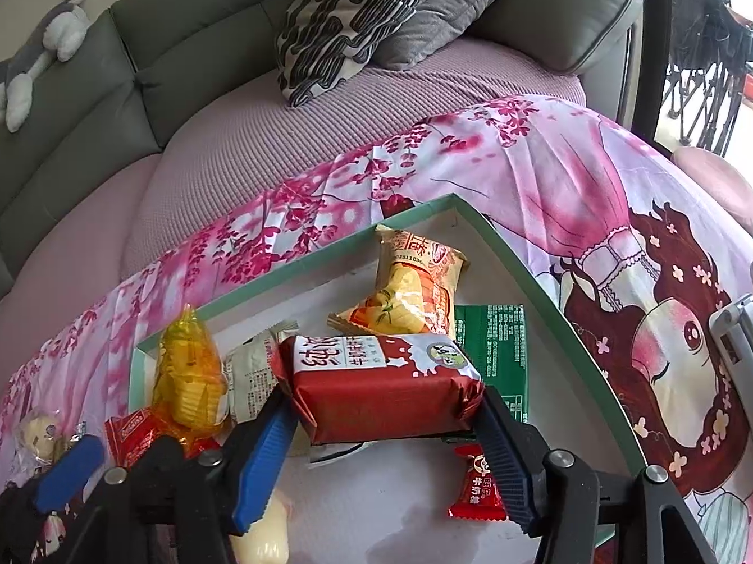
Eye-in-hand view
Query: If you flipped this picture across its vertical axis, on which side of the yellow snack packet at 189,385 would the red-and-white biscuit pack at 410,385 be: right or left?
A) right
B) left
Result: B) left
Query: If the arm swaps the places of the red-and-white biscuit pack and the yellow snack packet at 189,385, which way does the red-and-white biscuit pack travel in the image, left or right?
A) left
B) right
Result: A) left
